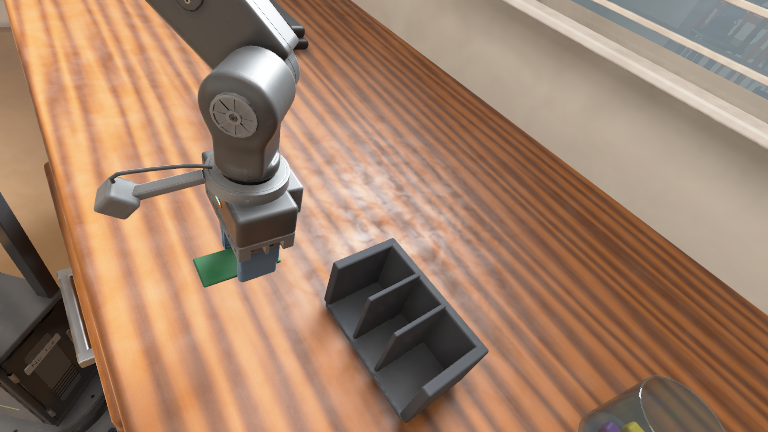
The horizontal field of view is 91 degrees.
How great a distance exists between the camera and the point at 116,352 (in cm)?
42.7

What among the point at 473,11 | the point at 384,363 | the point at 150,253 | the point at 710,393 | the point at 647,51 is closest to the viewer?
the point at 384,363

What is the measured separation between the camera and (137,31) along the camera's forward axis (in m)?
0.922

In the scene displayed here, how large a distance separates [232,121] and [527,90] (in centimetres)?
158.2

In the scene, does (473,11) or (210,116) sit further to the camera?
(473,11)

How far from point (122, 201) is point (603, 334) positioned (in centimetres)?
68.6

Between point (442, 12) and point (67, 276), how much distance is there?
178.8 cm

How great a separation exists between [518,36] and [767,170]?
94.7cm

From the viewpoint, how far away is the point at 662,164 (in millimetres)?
1295

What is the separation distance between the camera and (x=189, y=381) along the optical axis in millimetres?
425

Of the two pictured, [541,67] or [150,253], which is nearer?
[150,253]

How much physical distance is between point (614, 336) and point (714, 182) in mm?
930

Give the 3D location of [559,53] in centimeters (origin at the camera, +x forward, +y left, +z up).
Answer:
(145.4, -67.4, 62.5)

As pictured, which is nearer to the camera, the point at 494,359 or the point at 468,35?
the point at 494,359

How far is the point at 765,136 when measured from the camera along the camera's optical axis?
3.107 ft

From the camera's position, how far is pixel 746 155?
1.124 metres

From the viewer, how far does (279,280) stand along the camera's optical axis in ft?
1.781

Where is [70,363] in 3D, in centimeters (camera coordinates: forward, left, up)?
(83.8, 69.4, -32.7)

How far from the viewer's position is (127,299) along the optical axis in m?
0.471

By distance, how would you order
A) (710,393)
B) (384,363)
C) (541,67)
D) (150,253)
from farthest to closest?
(541,67) → (710,393) → (150,253) → (384,363)

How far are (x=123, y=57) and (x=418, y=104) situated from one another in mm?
695

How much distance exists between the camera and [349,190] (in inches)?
28.11

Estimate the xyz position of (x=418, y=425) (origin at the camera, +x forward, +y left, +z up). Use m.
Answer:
(0.453, -0.041, -0.251)
